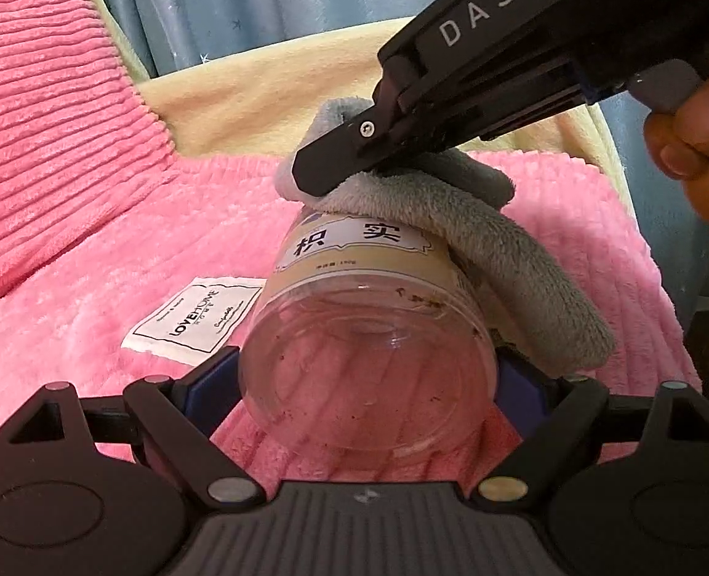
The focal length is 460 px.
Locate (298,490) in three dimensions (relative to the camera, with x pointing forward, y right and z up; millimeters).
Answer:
(63, -8, -30)

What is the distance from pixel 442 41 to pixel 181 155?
0.62 m

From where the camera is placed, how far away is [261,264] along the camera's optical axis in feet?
1.06

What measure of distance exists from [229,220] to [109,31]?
18.27 inches

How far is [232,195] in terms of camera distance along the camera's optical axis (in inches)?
18.82

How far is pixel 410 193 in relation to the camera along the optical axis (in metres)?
0.15

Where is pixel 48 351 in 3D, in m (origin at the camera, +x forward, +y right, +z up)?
(0.264, -0.210, -0.048)

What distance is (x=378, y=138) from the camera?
14.1cm

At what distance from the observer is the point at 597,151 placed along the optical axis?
43.2cm

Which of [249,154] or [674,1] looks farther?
[249,154]

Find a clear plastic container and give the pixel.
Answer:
[369,333]

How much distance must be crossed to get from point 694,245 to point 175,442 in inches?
31.89

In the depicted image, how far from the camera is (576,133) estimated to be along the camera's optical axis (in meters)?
0.43

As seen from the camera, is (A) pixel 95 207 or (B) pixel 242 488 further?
(A) pixel 95 207

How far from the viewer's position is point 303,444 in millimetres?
143

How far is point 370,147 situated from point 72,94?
1.727ft

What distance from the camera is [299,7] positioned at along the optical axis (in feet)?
1.98

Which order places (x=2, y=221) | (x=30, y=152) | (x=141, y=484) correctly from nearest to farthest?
(x=141, y=484) → (x=2, y=221) → (x=30, y=152)

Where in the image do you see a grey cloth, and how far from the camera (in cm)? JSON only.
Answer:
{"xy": [492, 240], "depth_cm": 14.2}
